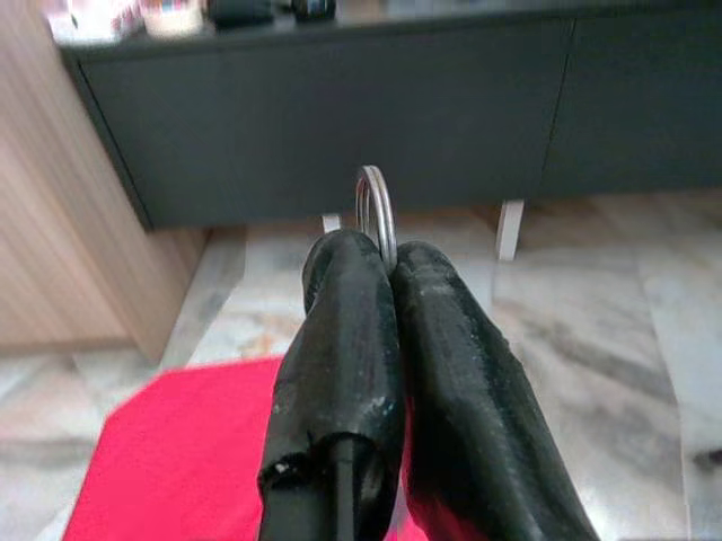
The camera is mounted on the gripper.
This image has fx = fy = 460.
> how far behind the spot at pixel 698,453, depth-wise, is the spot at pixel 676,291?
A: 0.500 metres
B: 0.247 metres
B
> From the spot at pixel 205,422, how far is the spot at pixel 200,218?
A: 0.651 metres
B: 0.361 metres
A
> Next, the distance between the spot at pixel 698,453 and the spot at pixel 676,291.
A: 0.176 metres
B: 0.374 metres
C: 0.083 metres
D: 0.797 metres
B
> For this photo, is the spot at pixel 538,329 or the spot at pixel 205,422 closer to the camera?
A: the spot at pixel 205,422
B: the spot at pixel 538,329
A
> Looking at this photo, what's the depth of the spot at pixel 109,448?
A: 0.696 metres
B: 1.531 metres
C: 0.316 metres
C
